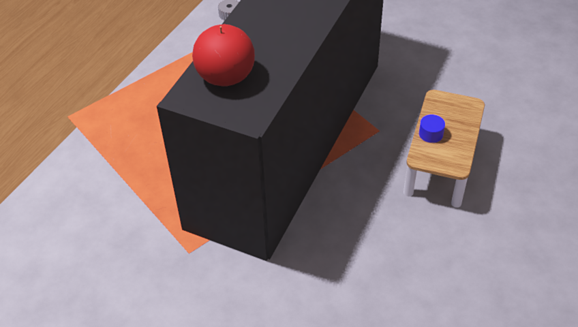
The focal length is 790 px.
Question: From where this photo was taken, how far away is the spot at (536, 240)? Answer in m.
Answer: The z-distance from the camera to the spot at (536, 240) is 1.24 m.

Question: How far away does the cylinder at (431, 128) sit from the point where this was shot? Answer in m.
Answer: In camera coordinates, the cylinder at (431, 128) has a depth of 1.25 m.

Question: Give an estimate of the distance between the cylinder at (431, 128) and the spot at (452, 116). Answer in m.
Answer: The distance of the cylinder at (431, 128) from the spot at (452, 116) is about 0.07 m.

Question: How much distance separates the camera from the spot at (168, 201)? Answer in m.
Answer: The distance from the camera to the spot at (168, 201) is 1.31 m.

